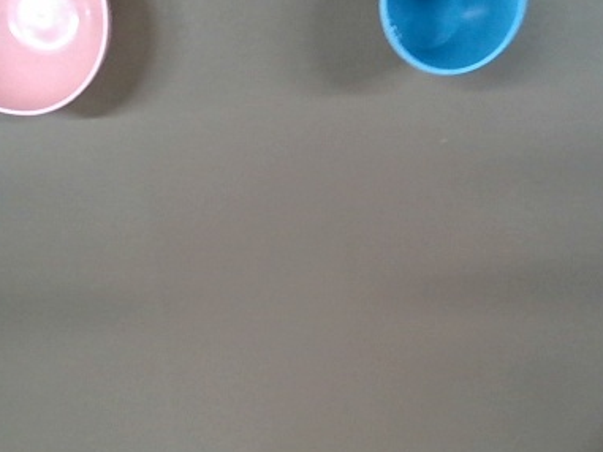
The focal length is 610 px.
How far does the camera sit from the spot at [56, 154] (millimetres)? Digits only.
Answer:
501
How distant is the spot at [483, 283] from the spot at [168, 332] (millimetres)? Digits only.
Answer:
277
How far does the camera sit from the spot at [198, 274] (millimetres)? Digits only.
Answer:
523
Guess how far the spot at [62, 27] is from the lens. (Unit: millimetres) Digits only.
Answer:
462
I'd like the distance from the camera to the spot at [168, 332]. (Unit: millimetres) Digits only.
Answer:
539
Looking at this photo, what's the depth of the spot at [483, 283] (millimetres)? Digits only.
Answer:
518
